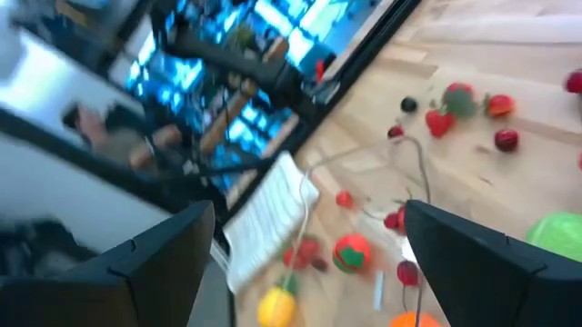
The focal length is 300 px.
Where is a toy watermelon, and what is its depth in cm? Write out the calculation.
Pixel: (352, 249)
Opposite edges: (351, 233), (351, 272)
Span in pixels = 272 - 233 = 39 px
Real span ≈ 4.5 cm
Depth = focal length * real span / span in pixels = 300 * 4.5 / 39 = 34.6 cm
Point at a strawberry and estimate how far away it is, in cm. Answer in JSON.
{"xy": [439, 121], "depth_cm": 36.9}
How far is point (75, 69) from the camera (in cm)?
288.3
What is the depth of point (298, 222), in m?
0.513
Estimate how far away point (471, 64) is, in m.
0.410
